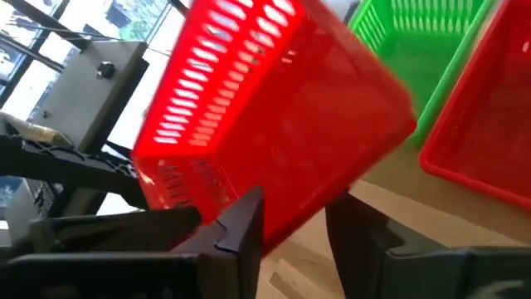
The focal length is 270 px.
Q1. Suppose the green basket at pixel (x=419, y=32) doesn't move. Would the red basket at pixel (x=279, y=113) have to travel farther from the camera or closer to the camera to reach it? Answer in JSON.
A1. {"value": "farther"}

Q2. Toward which side of the frame must the green basket at pixel (x=419, y=32) be moved to get to the red basket at pixel (x=279, y=113)? Say left or right. Answer in JSON.
A2. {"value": "left"}

Q3. Ignoring horizontal offset, is the red basket at pixel (x=279, y=113) down or up from the green basket at pixel (x=419, y=32) in the frame? Answer in JSON.
A3. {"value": "down"}

